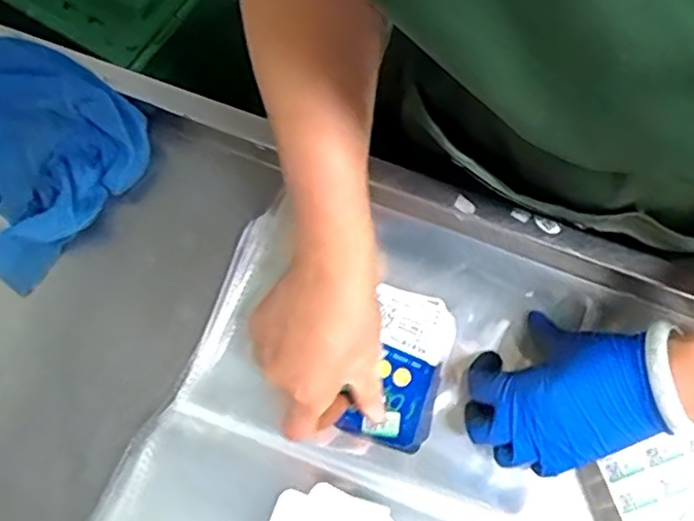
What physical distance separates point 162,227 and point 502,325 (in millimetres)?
278

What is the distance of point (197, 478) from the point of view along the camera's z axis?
1.502 feet

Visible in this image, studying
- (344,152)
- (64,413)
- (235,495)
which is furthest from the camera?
(64,413)

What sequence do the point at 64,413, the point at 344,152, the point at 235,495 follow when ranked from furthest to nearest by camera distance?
the point at 64,413 → the point at 235,495 → the point at 344,152

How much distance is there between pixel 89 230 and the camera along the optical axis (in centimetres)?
54.9

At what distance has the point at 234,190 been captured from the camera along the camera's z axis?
1.802 ft

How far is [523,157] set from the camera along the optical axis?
0.391 meters

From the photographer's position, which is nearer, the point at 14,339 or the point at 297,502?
the point at 297,502

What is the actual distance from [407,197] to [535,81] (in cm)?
27.1

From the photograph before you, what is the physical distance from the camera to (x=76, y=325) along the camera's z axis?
1.742 feet

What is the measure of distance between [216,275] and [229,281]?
27 millimetres

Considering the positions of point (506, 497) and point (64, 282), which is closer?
point (506, 497)

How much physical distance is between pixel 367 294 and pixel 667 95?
0.229 meters

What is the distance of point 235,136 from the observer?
0.565 metres

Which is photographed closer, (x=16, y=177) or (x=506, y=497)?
(x=506, y=497)

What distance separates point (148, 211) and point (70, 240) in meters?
0.060

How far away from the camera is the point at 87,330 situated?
20.78 inches

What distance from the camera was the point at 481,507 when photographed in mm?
464

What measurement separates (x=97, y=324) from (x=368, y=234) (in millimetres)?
238

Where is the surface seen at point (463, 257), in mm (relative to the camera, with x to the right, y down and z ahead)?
(90, -2, 508)

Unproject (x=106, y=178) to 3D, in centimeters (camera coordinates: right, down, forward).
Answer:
(-18.3, -6.3, 54.3)

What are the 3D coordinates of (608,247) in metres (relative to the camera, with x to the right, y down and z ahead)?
(0.189, -0.009, 0.466)

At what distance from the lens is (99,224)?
551mm
